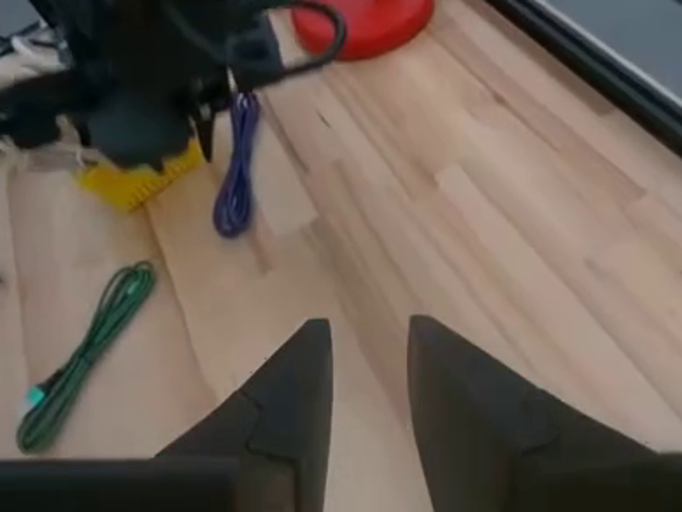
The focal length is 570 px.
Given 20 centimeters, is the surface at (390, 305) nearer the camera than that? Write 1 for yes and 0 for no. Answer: 0
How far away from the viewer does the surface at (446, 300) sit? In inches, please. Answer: 16.1 inches
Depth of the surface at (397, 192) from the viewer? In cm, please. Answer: 46.8 centimeters
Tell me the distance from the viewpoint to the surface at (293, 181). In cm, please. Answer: 49.9 centimeters
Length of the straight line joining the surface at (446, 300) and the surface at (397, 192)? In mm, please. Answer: 107 millimeters
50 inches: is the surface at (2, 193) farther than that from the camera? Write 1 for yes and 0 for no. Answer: 0
